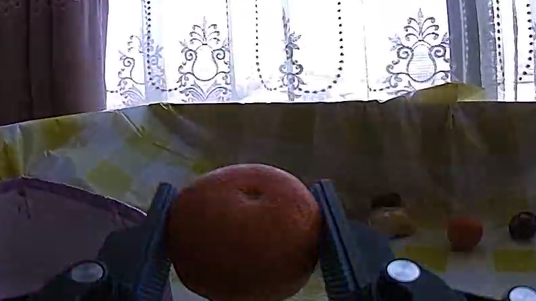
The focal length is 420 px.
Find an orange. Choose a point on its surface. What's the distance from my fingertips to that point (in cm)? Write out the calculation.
Where the fingertips would meet: pixel (251, 207), depth ~ 12.9 cm
Orange: pixel (243, 227), depth ~ 9.3 cm
Forward = object depth - fingertip depth = 9.3 - 12.9 = -3.6 cm
Right of the fingertips ~ -0.2 cm
Down from the fingertips ~ -0.5 cm
Straight-line distance = sqrt(forward**2 + right**2 + down**2) = sqrt((-3.6)**2 + (-0.2)**2 + (-0.5)**2) = 3.6 cm
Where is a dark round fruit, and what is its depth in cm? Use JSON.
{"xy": [524, 224], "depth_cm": 41.8}
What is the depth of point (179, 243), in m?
0.10
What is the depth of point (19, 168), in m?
0.47
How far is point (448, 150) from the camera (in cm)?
54.8
